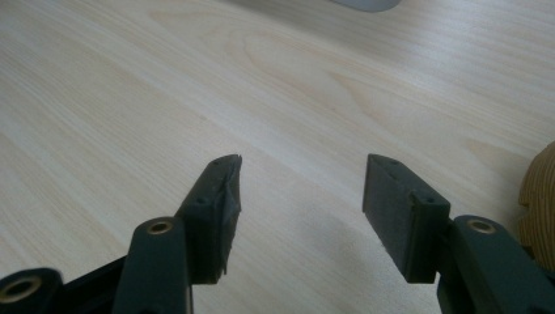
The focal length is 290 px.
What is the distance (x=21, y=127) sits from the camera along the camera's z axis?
18.4 cm

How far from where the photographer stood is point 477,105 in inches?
6.32

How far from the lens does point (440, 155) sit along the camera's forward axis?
0.150 meters

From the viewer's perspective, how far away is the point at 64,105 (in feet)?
0.622

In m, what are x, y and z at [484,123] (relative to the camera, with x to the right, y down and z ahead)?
(0.115, -0.018, 0.155)

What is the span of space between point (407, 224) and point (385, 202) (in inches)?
0.54

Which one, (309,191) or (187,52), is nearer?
(309,191)

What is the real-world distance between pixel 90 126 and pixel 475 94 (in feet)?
0.770

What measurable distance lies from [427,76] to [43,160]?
238 mm

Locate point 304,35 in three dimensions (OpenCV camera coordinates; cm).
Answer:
(1.9, -8.6, 20.0)

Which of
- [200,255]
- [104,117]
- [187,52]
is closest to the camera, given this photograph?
[200,255]

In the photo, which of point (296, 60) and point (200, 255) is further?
point (296, 60)

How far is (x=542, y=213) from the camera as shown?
11.0 centimetres

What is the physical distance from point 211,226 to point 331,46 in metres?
0.163

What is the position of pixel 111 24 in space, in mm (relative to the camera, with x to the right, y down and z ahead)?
(-131, -106, 225)

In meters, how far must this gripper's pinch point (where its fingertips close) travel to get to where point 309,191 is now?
0.037

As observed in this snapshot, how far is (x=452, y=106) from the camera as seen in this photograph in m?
0.162

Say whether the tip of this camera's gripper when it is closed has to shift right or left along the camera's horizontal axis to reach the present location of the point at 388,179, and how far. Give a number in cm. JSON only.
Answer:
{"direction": "right", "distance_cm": 2.4}

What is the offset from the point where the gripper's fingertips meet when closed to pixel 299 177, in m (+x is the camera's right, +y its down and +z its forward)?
(0.003, 0.004, 0.039)

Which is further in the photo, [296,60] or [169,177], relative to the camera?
[296,60]

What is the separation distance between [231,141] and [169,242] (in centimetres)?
10.8

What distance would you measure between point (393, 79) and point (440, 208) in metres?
0.126

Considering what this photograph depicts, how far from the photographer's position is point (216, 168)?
91mm

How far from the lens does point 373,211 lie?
9.5 centimetres

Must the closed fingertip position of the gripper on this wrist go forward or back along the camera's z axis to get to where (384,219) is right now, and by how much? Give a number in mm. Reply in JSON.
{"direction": "back", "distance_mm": 25}

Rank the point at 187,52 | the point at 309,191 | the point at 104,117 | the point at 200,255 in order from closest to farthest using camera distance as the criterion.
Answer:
the point at 200,255 → the point at 309,191 → the point at 104,117 → the point at 187,52

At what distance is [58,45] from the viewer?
0.718ft
